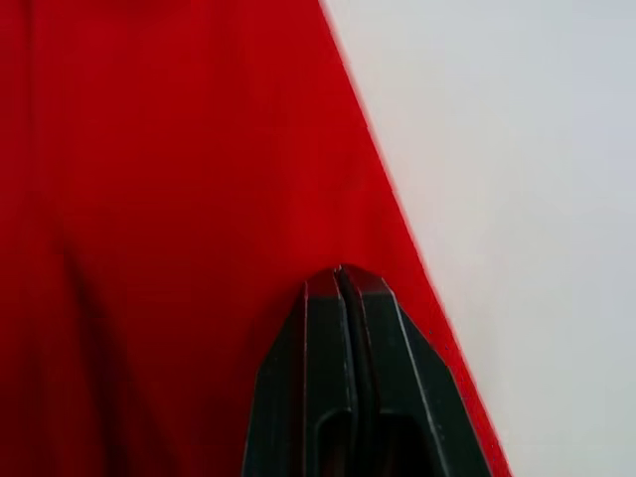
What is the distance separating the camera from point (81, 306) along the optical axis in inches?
3.41

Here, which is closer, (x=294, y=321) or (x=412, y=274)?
(x=294, y=321)

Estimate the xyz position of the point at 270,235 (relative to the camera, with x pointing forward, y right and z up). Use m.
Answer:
(0.098, -0.012, 0.000)

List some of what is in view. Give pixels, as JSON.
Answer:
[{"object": "cloth", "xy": [219, 159]}]

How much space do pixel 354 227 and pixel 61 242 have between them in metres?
0.070

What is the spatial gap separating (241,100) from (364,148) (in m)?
0.036

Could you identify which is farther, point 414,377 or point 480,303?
point 480,303

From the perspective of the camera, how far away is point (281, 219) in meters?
0.099

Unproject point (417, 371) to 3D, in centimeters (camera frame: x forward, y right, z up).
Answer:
(6.0, 1.5, -2.1)

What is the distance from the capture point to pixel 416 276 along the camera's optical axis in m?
0.101

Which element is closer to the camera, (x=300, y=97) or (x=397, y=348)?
(x=397, y=348)

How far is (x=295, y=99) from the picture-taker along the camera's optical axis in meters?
0.108

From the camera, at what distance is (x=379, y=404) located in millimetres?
56

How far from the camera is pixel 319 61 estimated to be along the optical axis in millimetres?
112

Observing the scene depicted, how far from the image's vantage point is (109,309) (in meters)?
0.085

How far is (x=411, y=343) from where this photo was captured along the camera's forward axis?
0.210 feet
